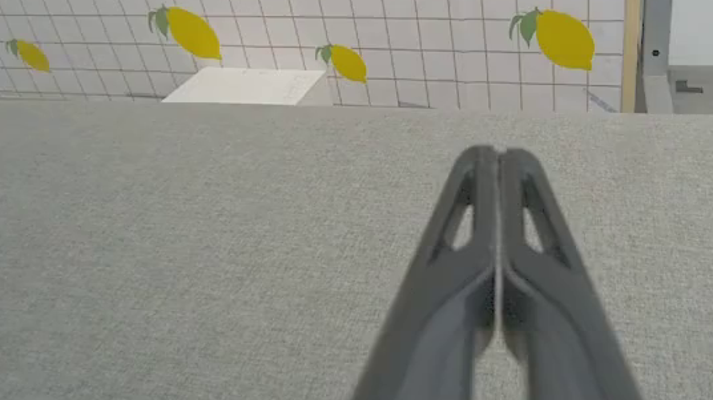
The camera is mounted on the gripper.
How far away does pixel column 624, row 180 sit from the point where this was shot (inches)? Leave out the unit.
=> 13.1
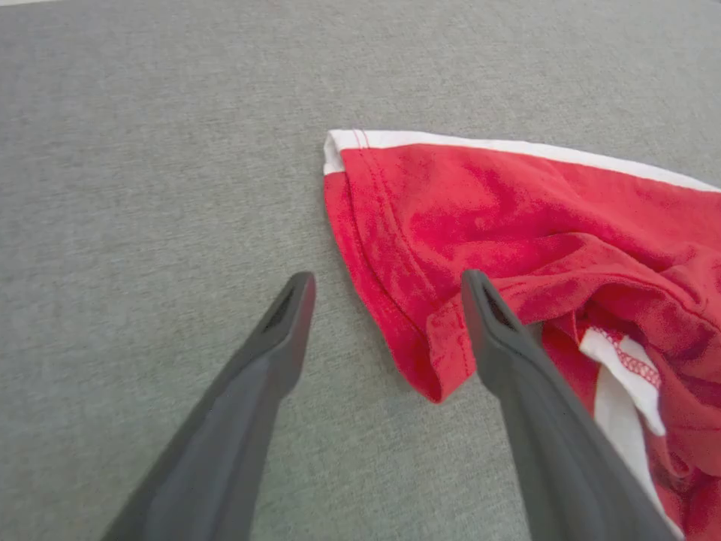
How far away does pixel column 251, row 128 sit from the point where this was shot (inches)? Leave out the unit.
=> 6.8
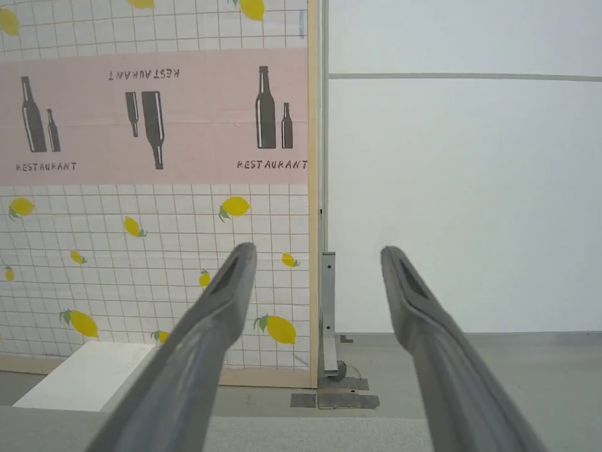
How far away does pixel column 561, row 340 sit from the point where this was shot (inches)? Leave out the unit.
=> 39.4
